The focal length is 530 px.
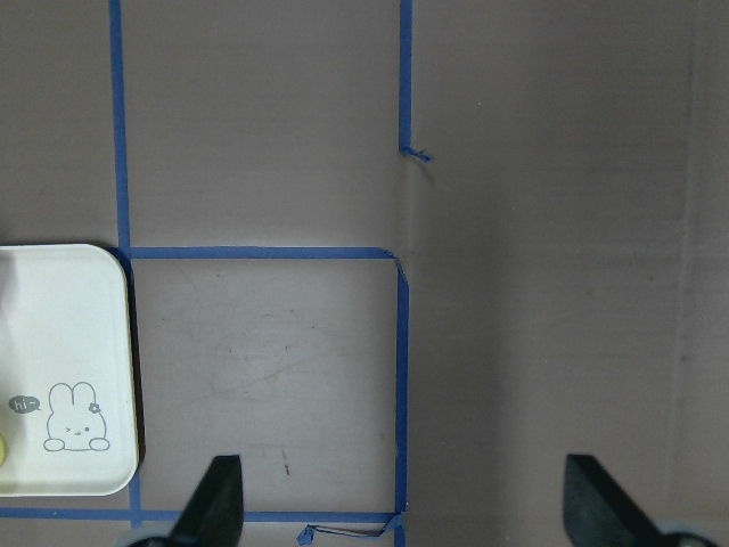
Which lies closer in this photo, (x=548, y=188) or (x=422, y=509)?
(x=548, y=188)

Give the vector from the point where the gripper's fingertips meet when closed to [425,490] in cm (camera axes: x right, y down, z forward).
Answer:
(4.0, 13.6, 31.5)

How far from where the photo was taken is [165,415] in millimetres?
472

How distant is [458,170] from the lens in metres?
0.444

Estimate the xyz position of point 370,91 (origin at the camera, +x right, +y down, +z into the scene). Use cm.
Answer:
(0.3, -15.3, 43.9)

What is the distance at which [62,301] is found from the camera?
18.09 inches

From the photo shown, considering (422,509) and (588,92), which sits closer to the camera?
(588,92)

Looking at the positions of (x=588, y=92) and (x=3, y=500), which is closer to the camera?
(x=588, y=92)

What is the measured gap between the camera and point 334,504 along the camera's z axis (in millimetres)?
478

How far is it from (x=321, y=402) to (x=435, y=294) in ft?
0.456

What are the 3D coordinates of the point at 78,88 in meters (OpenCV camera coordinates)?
(-0.243, -0.157, 0.442)

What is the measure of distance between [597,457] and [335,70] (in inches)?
15.98

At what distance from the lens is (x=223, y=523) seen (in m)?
0.126

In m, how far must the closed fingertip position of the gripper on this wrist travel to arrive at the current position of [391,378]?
0.307

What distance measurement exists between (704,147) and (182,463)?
1.730 feet

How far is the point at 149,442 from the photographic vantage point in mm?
475

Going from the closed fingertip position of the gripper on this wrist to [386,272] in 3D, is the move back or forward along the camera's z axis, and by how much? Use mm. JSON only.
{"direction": "forward", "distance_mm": 294}

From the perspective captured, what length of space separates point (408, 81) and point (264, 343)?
0.254m

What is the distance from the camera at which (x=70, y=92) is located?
44.2 cm

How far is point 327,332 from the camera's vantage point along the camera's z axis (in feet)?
1.513

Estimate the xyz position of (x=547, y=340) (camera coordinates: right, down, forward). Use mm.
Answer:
(156, 56, 459)

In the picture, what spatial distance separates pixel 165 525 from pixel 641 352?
45.4 centimetres

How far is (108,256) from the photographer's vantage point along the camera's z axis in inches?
17.63

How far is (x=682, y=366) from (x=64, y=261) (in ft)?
1.786

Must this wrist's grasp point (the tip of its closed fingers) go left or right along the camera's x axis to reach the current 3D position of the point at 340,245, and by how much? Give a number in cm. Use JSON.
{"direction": "left", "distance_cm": 3.6}
